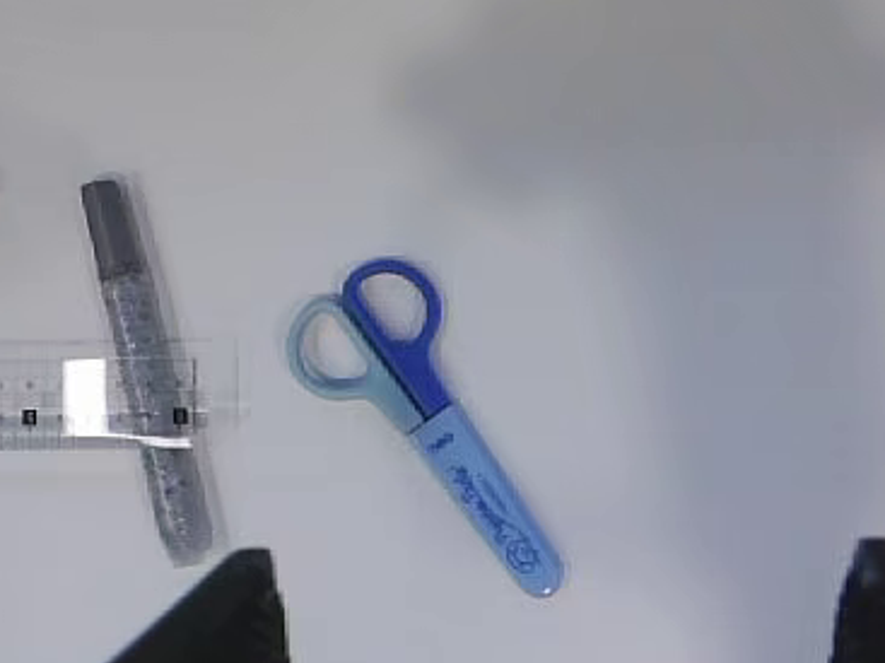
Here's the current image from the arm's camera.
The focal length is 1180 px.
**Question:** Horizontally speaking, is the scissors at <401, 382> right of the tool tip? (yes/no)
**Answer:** No

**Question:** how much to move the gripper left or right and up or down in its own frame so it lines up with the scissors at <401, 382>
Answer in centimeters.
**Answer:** left 4.5, down 10.3

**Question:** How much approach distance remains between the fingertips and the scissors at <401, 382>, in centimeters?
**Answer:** 24.8

